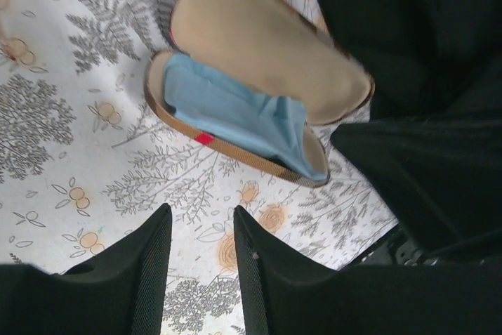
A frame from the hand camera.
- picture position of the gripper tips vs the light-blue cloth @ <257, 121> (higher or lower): Lower
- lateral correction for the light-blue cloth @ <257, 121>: Right
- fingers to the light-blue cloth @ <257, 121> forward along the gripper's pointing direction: 8.4 cm
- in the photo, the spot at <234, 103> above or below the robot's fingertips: Above
